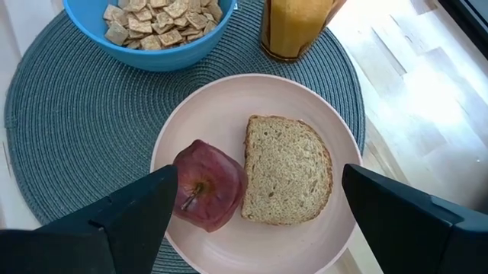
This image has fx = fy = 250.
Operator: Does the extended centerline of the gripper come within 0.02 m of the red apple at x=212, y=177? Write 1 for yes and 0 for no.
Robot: 0
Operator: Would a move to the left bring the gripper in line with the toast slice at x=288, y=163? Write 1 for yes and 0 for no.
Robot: 0
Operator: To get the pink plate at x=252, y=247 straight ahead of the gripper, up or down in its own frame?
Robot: down
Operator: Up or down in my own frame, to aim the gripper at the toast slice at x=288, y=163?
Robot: down
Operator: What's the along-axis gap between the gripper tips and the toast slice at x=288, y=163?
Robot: 0.114 m
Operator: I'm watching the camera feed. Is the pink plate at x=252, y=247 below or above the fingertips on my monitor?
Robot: below
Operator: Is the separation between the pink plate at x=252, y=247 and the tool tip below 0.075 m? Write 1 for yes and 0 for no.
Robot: 0
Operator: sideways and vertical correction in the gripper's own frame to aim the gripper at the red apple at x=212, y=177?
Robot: left: 0.032 m / down: 0.029 m
